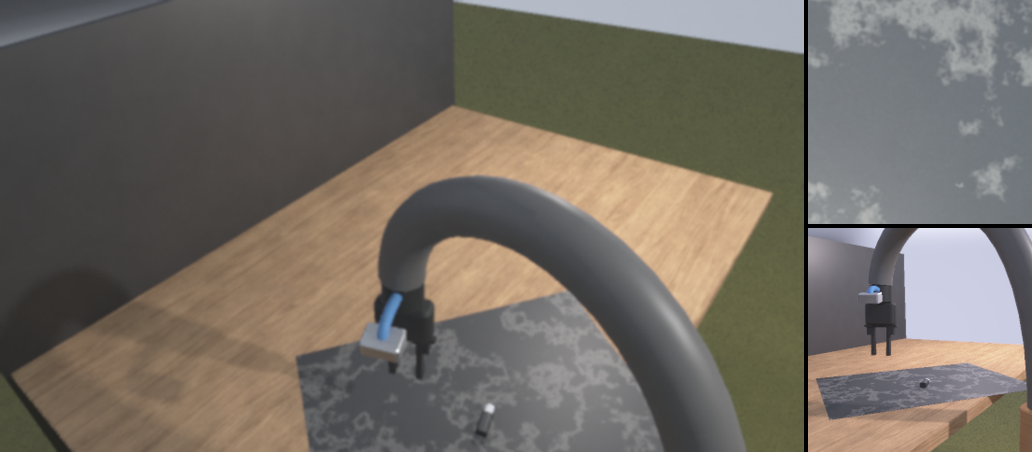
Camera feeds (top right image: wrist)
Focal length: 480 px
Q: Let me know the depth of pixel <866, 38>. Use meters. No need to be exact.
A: It's 0.22 m away.
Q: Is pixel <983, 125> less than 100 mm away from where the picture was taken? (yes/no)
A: no
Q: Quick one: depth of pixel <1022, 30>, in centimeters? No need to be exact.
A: I'd say 22 cm.
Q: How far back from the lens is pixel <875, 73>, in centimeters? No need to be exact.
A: Maybe 22 cm.
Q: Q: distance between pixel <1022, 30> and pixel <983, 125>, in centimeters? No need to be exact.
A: Around 5 cm.
